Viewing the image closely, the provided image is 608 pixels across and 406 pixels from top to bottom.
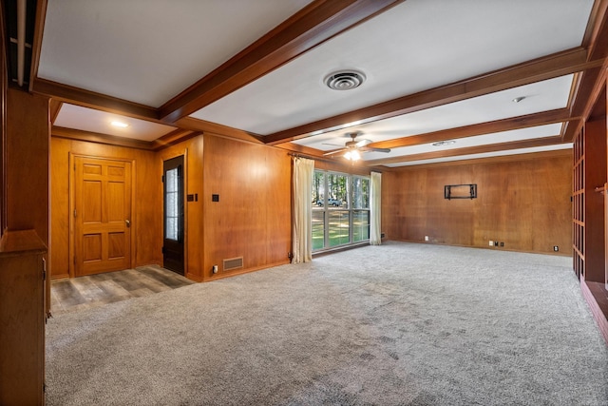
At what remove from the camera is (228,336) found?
248 centimetres

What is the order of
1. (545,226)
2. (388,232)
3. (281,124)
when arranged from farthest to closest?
(388,232), (545,226), (281,124)

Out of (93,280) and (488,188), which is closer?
(93,280)

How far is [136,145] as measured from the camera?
5129 millimetres

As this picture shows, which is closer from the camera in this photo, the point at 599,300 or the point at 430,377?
the point at 430,377

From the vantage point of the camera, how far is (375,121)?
151 inches

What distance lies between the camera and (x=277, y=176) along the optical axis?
5395 millimetres

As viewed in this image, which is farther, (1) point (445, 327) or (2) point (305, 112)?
(2) point (305, 112)

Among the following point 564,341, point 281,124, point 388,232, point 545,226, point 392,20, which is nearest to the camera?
point 392,20

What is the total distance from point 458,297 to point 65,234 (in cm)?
585

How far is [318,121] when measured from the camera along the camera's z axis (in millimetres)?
4074

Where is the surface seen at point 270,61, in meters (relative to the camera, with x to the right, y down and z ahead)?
(-0.26, -1.09, 2.13)

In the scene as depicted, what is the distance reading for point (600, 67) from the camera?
229 cm

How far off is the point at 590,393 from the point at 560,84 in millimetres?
2802

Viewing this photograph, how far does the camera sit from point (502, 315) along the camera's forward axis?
2.95m

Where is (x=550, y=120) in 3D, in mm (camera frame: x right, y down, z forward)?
(3248, -1089, 3656)

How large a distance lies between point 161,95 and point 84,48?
96 centimetres

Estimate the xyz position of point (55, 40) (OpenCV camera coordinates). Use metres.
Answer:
(-1.86, -1.22, 2.08)

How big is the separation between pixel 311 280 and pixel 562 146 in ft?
20.0

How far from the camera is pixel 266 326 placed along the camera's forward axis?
2.67m

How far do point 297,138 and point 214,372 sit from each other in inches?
136

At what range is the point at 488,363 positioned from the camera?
2.05 m

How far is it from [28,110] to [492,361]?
4.76 m
